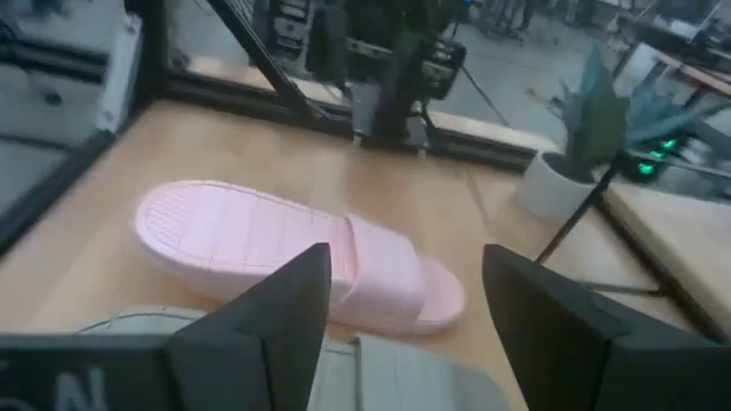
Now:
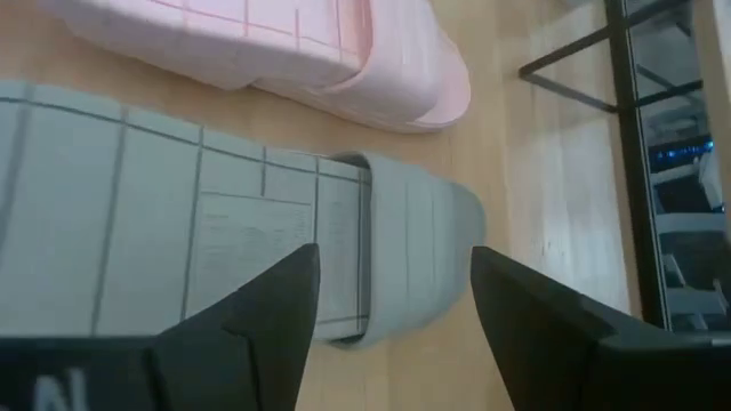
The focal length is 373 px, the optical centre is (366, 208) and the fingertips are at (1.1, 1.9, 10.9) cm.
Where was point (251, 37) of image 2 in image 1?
[247, 270]
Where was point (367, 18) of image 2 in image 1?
[353, 251]
